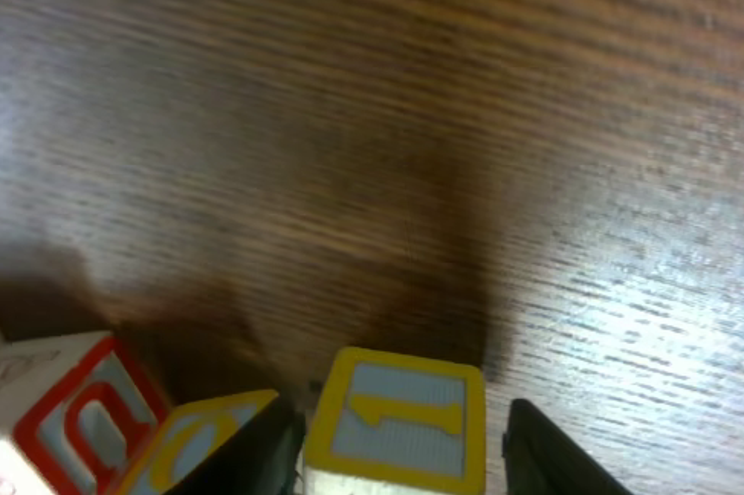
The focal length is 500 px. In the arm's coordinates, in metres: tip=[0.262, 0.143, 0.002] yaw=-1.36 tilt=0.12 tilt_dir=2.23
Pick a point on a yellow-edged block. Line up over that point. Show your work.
Yellow-edged block: pixel (200, 425)
Spot straight below the gripper: (397, 424)
Gap right in the picture ≈ -0.044 m
Gap up in the picture ≈ -0.010 m
Picture right, in the arm's axes = (cos(yaw), sin(yaw)) = (cos(-1.36), sin(-1.36)) = (0.209, -0.978)
Picture up, in the arm's axes = (-sin(yaw), cos(yaw)) = (0.978, 0.209)
Move = gap right * picture right + gap up * picture up = -0.044 * (0.209, -0.978) + (-0.010) * (0.978, 0.209) = (-0.019, 0.041) m
Target = tip + move = (0.262, 0.143) + (-0.019, 0.041) = (0.243, 0.184) m
Distance to move = sqrt((-0.019)^2 + 0.041^2) = 0.045 m
Lined up before moving (within 0.02 m)? 0.045 >= 0.02, so no
